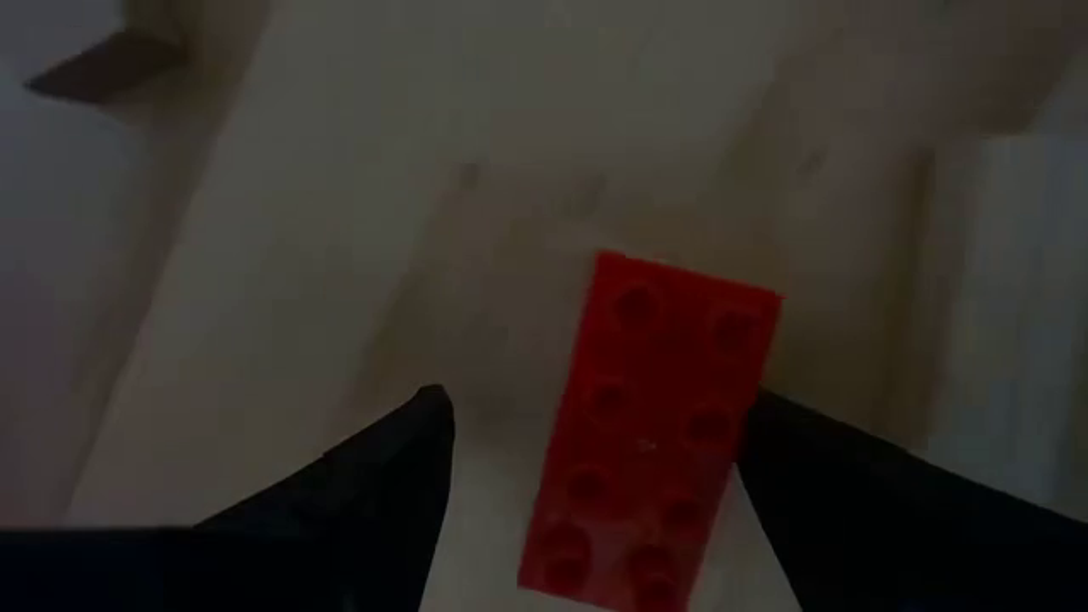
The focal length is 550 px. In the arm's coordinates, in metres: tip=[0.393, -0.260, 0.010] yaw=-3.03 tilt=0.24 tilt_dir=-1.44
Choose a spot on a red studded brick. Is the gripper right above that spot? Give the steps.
Red studded brick: pixel (655, 424)
Where the gripper would land: (598, 406)
Error right in the image ≈ 0.008 m
Error up in the image ≈ 0.001 m
Image right, in the arm's axes = (cos(yaw), sin(yaw)) = (cos(-3.03), sin(-3.03)) = (-0.994, -0.111)
Image up, in the arm's axes = (-sin(yaw), cos(yaw)) = (0.111, -0.994)
Move = error right * image right + error up * image up = 0.008 * (-0.994, -0.111) + 0.001 * (0.111, -0.994) = (-0.008, -0.002) m
New position = tip + move = (0.393, -0.260) + (-0.008, -0.002) = (0.385, -0.262) m
Length of the move = sqrt((-0.008)^2 + (-0.002)^2) = 0.008 m
Lined up (within 0.02 m)? 0.008 < 0.02, so yes
